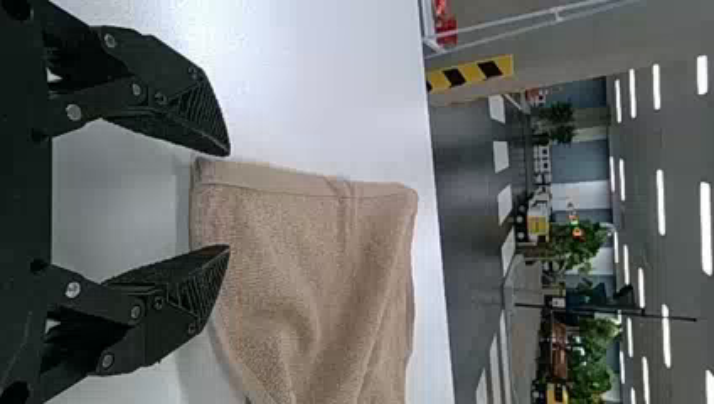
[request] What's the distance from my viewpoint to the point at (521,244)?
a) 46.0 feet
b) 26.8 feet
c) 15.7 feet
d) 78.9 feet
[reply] b)
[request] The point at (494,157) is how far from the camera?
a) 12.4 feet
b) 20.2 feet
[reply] b)
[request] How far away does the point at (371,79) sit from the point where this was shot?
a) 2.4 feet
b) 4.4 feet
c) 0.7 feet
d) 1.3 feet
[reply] d)
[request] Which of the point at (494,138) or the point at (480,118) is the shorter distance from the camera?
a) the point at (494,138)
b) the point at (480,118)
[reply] b)
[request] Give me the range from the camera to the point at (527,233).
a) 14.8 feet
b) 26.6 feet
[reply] b)
